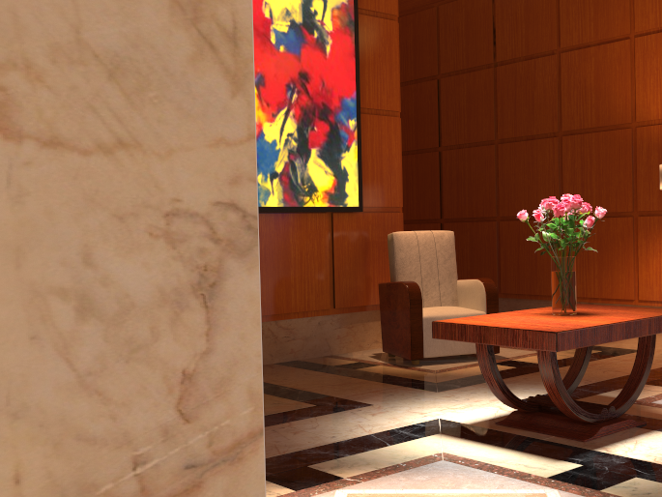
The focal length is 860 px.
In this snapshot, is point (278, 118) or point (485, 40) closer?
point (278, 118)

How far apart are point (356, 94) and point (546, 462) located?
13.0 ft

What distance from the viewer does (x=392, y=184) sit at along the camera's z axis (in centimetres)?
714

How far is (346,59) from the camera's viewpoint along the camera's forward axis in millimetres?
6735

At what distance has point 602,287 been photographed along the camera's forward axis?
794 centimetres

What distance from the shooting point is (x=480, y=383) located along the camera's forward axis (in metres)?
5.35

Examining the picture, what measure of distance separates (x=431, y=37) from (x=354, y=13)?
9.76 ft

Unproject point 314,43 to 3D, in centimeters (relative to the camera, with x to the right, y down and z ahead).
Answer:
(-12, -156, 654)

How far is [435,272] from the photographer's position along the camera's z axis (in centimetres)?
661

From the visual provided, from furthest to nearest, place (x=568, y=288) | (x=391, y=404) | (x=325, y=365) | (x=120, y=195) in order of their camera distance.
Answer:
(x=325, y=365) → (x=391, y=404) → (x=568, y=288) → (x=120, y=195)

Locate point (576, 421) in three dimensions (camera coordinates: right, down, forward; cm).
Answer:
(117, 82, 403)

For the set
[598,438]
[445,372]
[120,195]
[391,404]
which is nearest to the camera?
[120,195]

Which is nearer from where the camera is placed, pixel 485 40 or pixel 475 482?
pixel 475 482

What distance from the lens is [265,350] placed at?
6375mm

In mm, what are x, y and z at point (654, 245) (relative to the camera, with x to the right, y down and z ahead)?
(2871, -30, 7509)

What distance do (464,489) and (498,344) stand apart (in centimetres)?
80

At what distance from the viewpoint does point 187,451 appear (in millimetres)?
590

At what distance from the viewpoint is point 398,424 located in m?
4.27

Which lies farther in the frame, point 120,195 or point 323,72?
point 323,72

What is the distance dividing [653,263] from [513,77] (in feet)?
7.93

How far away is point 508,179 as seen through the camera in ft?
28.8

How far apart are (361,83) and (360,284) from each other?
1.62 meters

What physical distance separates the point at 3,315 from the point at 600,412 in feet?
12.5
